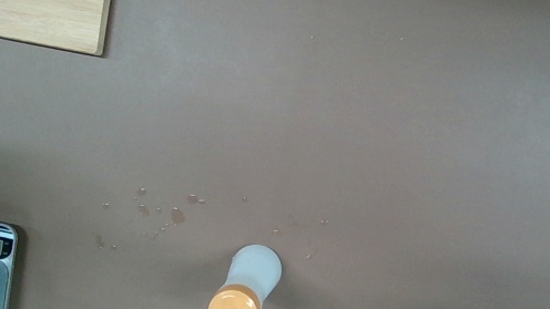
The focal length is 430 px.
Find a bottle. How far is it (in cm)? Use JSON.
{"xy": [256, 268], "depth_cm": 53.6}
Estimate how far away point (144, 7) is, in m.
0.58
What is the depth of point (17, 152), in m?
0.61
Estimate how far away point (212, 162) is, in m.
0.59
